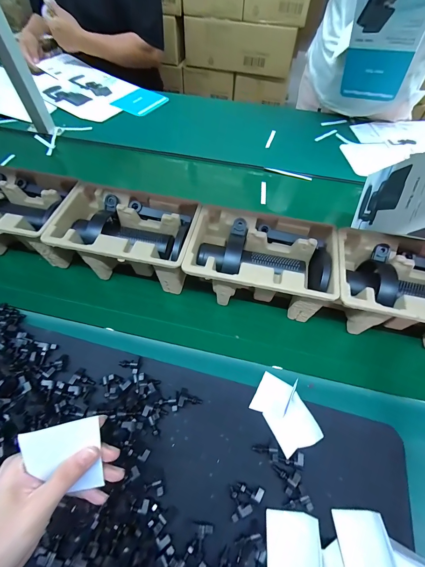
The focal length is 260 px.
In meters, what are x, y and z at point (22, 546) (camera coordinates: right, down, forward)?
(-0.149, 0.206, 0.206)

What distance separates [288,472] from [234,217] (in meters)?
0.36

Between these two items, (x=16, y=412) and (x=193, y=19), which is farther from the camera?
(x=193, y=19)

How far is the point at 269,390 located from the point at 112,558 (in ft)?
0.82

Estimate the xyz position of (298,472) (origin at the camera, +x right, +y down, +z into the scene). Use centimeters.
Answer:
(10.6, 23.4, 32.3)

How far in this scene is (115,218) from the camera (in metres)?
0.48

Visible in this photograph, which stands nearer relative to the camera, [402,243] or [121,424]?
[121,424]

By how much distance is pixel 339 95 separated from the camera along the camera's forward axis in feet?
2.49

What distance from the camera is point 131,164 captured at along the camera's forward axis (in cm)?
125.7

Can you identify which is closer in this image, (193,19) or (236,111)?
(236,111)

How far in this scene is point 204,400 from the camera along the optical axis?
373 mm

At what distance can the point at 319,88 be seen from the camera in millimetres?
784

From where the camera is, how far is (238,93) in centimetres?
127.5

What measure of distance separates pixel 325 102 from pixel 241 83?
631 mm

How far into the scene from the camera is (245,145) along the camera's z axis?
939 millimetres

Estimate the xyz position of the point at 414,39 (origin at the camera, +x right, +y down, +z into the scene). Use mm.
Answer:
(439, -528, 568)

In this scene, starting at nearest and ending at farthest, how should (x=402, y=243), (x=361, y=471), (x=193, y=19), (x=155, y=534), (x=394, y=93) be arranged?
(x=155, y=534) < (x=361, y=471) < (x=402, y=243) < (x=394, y=93) < (x=193, y=19)

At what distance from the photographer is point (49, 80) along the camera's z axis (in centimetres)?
87.0

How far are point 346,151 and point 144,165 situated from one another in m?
1.00

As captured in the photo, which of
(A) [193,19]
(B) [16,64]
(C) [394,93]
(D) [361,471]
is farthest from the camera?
(A) [193,19]

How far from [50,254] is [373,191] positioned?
601mm

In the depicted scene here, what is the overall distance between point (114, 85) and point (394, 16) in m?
0.79

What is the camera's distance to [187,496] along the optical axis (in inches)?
12.41
